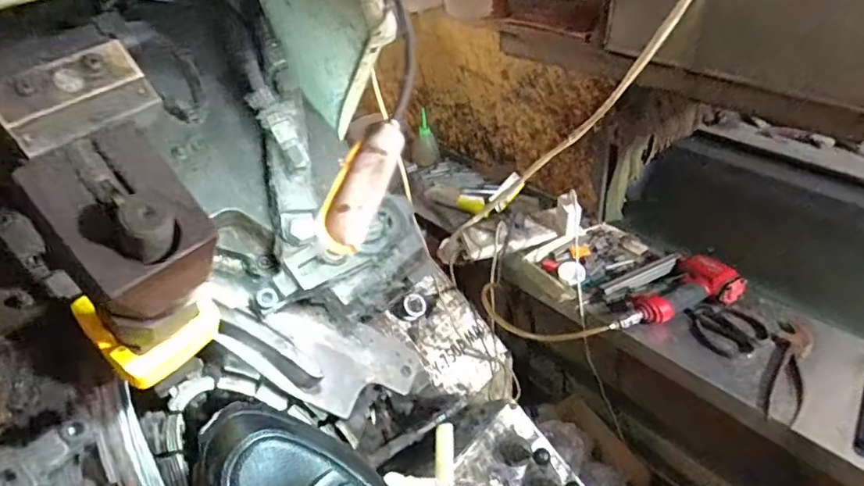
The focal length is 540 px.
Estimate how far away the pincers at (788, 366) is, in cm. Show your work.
Edge pixels: (797, 319), (778, 422)
True size ~ 15.2 cm
Size in the image = sqrt((797 - 778)**2 + (422 - 319)**2) = 105 px
Depth = focal length * true size / size in the image = 540 * 15.2 / 105 = 78.2 cm
